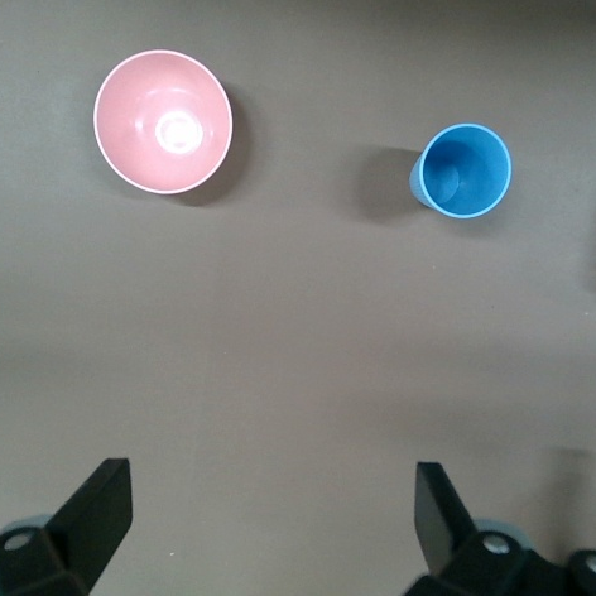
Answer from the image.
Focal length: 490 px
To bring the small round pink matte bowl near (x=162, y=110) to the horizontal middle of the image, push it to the right.
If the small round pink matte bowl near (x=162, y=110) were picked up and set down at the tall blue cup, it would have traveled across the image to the right.
